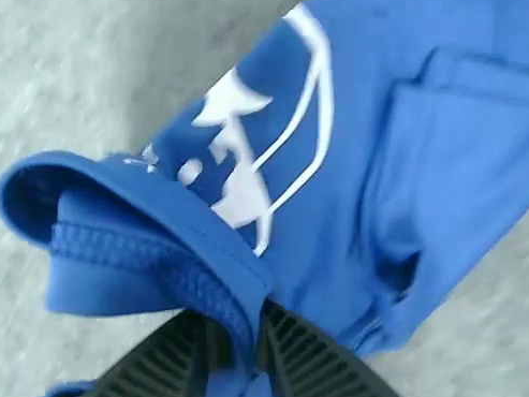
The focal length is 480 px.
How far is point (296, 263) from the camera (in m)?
0.229
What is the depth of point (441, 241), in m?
0.217
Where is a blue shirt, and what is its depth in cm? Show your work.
Pixel: (441, 150)
Edges: (252, 51), (414, 330)
Span in pixels = sqrt((414 - 252)**2 + (330 - 51)**2) = 323 px
Real span ~ 14.8 cm
Depth = focal length * real span / span in pixels = 480 * 14.8 / 323 = 22.0 cm
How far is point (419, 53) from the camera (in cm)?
21.2
